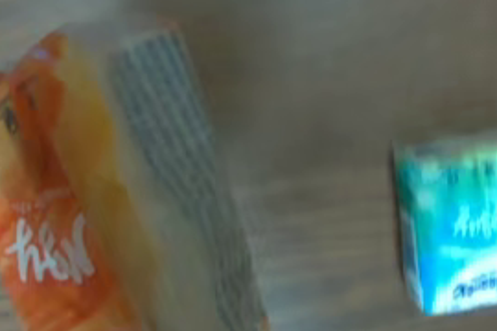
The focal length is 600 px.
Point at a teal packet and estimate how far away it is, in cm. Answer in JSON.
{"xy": [462, 175], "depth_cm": 24.4}
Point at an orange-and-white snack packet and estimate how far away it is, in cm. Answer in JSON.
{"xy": [102, 284], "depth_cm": 8.8}
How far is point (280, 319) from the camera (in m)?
0.294
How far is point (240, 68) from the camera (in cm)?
25.7
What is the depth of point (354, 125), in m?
0.265
